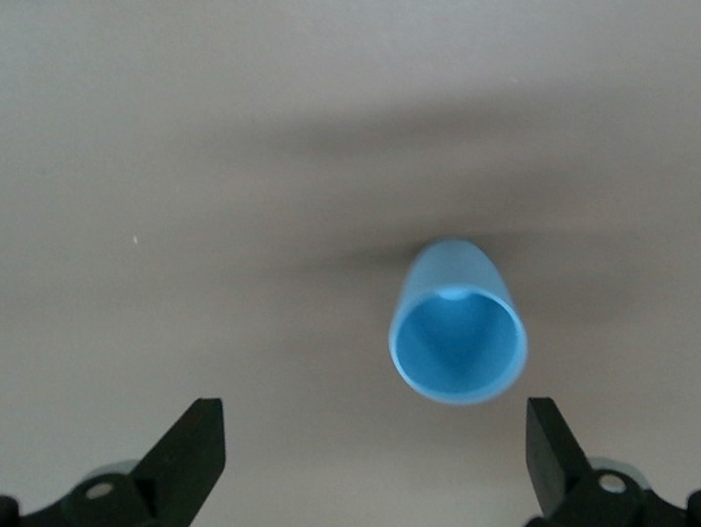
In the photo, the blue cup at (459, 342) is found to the right of the gripper.
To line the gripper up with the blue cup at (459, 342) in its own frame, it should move 1.8 in right and 1.9 in down.
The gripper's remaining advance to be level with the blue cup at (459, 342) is 8.1 in.
